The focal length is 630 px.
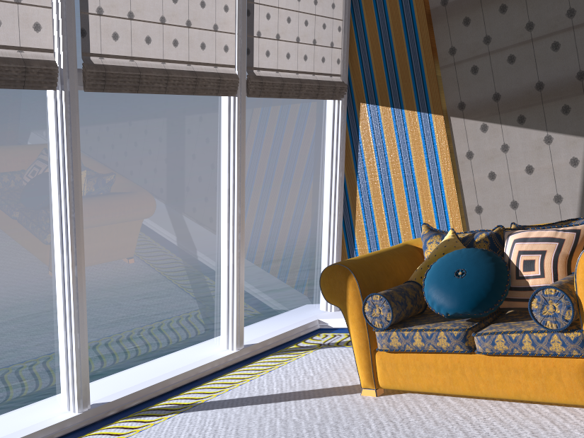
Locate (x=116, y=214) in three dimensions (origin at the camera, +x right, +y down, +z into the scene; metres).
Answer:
(-7.52, -0.21, 26.77)

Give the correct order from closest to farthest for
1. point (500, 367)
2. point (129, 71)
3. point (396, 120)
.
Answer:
point (500, 367) → point (129, 71) → point (396, 120)

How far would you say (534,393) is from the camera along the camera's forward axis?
3.11 metres

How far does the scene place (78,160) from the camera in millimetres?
3947

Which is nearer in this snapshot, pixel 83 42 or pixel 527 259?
pixel 527 259

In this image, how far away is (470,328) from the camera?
3318 mm

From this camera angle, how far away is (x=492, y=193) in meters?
5.34

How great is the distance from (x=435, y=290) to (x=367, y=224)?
8.86 ft

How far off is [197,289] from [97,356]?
5249mm

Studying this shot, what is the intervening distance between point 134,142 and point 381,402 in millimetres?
25344

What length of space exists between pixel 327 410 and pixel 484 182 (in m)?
2.65

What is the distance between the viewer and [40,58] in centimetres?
368

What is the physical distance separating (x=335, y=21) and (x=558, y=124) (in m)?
2.20

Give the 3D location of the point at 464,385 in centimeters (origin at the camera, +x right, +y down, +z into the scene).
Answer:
(92, 89, 335)

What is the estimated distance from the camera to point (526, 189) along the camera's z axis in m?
5.15

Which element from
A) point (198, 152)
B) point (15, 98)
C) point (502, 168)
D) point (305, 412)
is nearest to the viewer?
point (305, 412)

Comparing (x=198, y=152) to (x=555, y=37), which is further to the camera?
(x=198, y=152)

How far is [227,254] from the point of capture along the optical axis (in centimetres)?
523

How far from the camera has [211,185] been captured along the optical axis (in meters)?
29.0

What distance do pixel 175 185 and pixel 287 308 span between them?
8.35m

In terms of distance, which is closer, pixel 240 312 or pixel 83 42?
pixel 83 42

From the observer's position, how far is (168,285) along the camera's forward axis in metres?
28.0

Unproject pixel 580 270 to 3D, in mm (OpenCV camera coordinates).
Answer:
(1311, 235, 2879)
